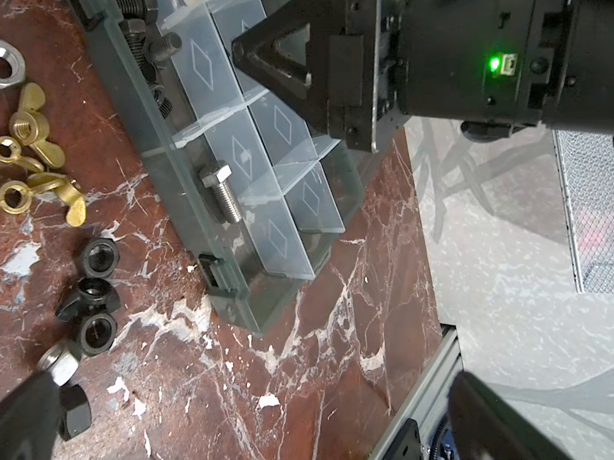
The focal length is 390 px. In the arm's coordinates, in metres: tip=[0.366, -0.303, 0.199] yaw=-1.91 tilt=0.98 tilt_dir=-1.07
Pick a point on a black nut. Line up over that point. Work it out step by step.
Black nut: at (73, 398)
Where the gripper would land: (22, 320)
Error right in the picture ~ 0.026 m
Error up in the picture ~ -0.040 m
Picture right, in the arm's axes = (cos(yaw), sin(yaw)) = (cos(-1.91), sin(-1.91)) = (-0.333, -0.943)
Picture up, in the arm's axes = (-sin(yaw), cos(yaw)) = (0.943, -0.333)
Move = error right * picture right + error up * picture up = 0.026 * (-0.333, -0.943) + (-0.040) * (0.943, -0.333) = (-0.046, -0.011) m
Target = tip + move = (0.366, -0.303) + (-0.046, -0.011) = (0.320, -0.314) m
Length of the move = sqrt((-0.046)**2 + (-0.011)**2) = 0.047 m
Lined up before the move (within 0.02 m)? 0.047 >= 0.02, so no
